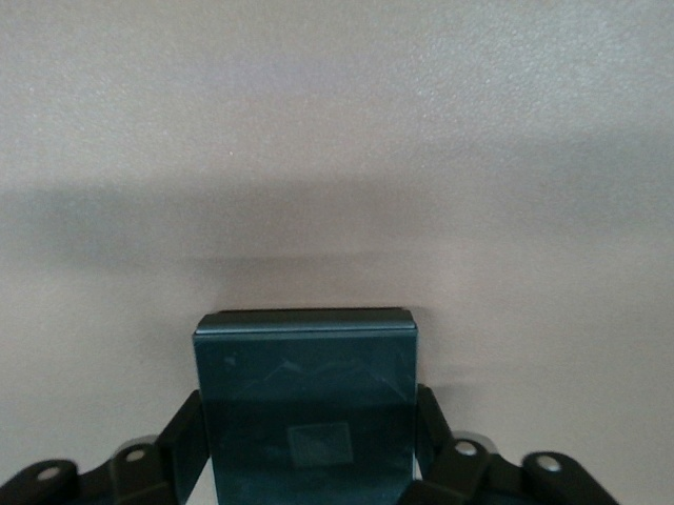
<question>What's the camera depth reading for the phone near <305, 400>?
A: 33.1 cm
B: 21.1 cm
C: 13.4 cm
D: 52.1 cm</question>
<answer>C: 13.4 cm</answer>
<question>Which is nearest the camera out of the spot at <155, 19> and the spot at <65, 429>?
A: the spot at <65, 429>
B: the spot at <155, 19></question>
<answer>B: the spot at <155, 19></answer>
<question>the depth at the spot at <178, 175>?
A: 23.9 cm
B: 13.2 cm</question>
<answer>B: 13.2 cm</answer>
